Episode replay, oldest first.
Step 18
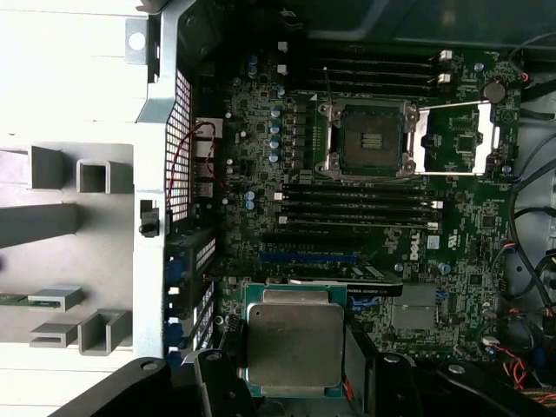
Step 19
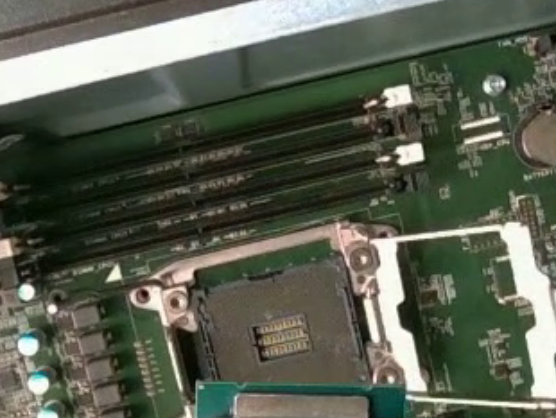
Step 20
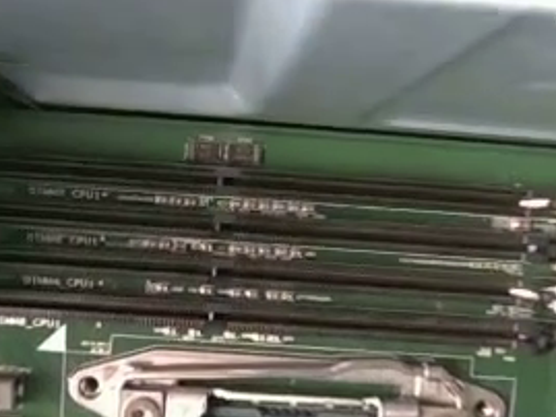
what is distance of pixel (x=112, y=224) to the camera It's roughly 19.1 cm from the lens.
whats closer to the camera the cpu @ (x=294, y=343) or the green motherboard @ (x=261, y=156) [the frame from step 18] The cpu.
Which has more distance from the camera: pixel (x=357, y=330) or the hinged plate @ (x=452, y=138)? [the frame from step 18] The more distant is the hinged plate @ (x=452, y=138).
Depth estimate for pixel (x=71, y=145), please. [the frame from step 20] Looks like 19.2 cm.
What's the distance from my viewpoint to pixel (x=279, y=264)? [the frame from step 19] The camera is 26.9 cm from pixel (x=279, y=264).
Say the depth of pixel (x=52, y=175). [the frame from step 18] Maybe 32.9 cm.
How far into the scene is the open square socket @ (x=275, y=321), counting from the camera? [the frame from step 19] Around 26.9 cm.
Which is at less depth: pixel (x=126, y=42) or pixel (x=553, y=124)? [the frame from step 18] I'd say pixel (x=126, y=42).
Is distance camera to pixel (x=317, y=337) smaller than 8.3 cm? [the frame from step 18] No
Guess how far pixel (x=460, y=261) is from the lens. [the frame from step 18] 34.0 cm from the camera.
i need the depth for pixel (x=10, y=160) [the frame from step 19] Somewhere near 26.5 cm.
